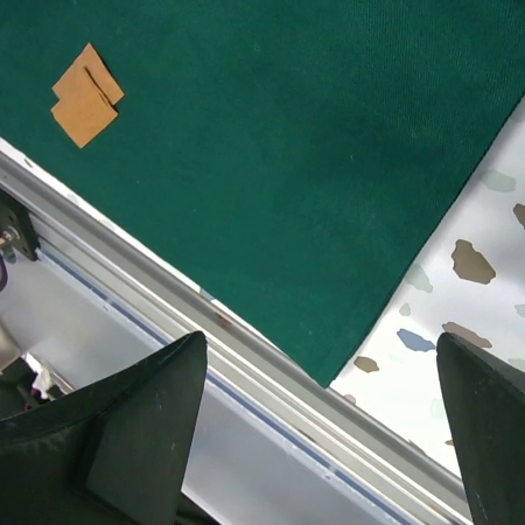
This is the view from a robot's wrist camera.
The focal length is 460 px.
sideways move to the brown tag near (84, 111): left 12.6 cm
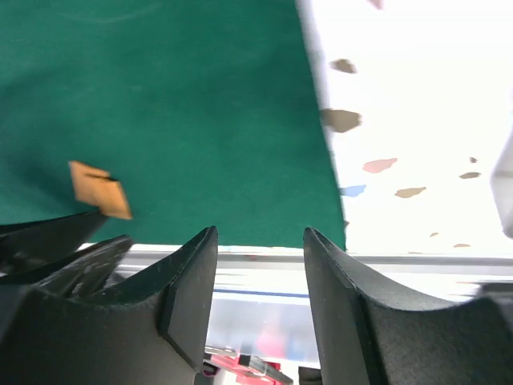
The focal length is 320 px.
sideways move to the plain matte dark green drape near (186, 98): left 3.6 cm
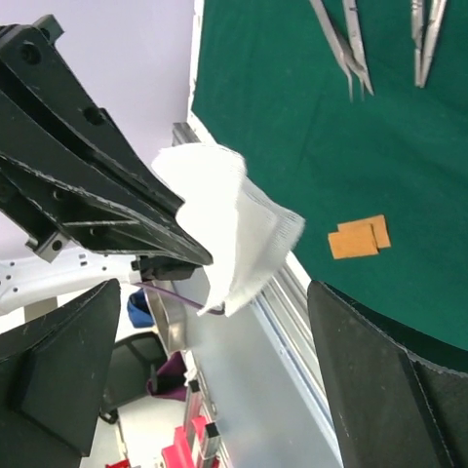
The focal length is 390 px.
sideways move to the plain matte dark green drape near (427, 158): right 13.9 cm
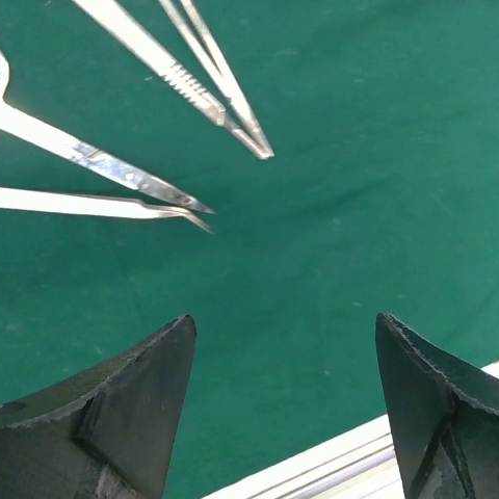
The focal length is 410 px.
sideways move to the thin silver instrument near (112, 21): left 8.1 cm
